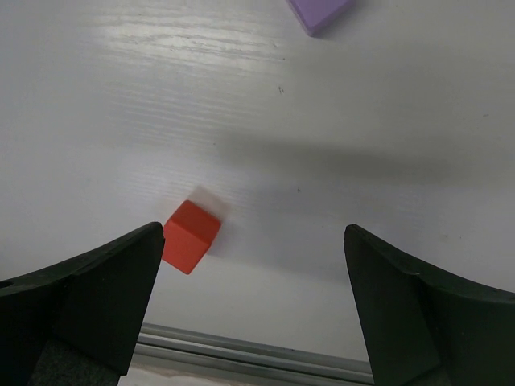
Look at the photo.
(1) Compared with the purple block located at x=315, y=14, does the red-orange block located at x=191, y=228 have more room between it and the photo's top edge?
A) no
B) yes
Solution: B)
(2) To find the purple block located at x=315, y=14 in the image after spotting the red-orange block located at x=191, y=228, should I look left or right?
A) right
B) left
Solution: A)
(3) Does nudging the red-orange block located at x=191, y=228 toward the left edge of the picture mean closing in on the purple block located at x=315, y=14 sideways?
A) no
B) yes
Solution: A)
